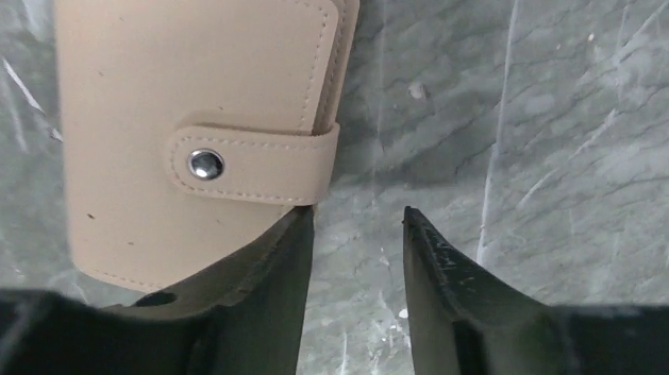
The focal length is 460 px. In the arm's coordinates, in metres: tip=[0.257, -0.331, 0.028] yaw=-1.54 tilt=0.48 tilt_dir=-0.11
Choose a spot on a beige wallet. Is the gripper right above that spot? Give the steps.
Beige wallet: at (203, 35)
Spot straight below the gripper: (356, 193)
Gap right in the image ~ -0.038 m
Gap up in the image ~ 0.058 m
Image right, in the arm's axes = (cos(yaw), sin(yaw)) = (cos(-1.54), sin(-1.54)) = (0.031, -1.000)
Image up, in the arm's axes = (-sin(yaw), cos(yaw)) = (1.000, 0.031)
Move = gap right * image right + gap up * image up = -0.038 * (0.031, -1.000) + 0.058 * (1.000, 0.031) = (0.057, 0.040) m
Goal = tip + move = (0.257, -0.331) + (0.057, 0.040) = (0.314, -0.291) m
Distance to move = sqrt(0.057**2 + 0.040**2) = 0.070 m
Lined up (within 0.02 m)? 0.070 >= 0.02, so no
